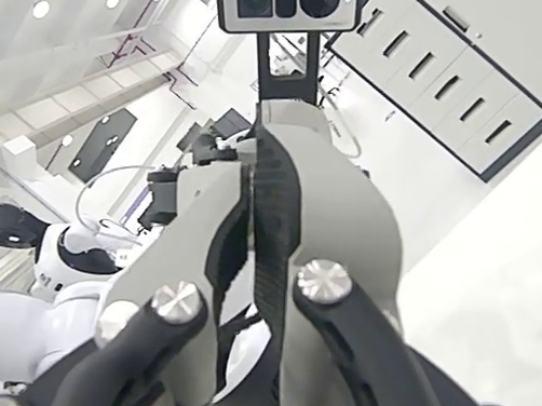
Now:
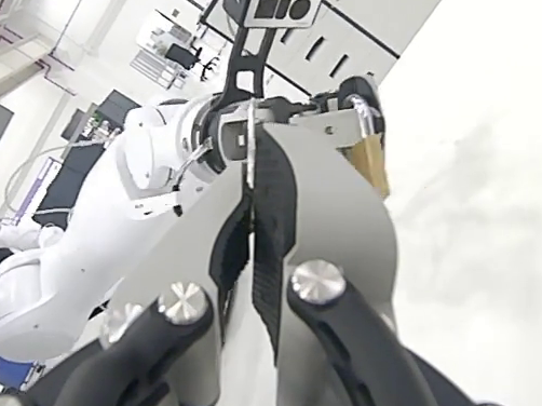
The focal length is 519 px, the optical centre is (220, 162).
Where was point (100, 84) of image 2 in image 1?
[220, 101]
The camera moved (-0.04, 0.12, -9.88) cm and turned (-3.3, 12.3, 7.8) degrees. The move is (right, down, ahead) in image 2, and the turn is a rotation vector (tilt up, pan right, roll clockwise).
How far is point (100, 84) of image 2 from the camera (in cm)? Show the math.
Same point in image 1: (220, 101)
Lens distortion: small
With the camera's turn undone = (220, 101) rotated by (3.3, -12.3, -7.8) degrees = (96, 77)
Parallax in y = 77 - 84 = -7 px, too small to triangulate
Depth by eye ≈ 601.3 cm
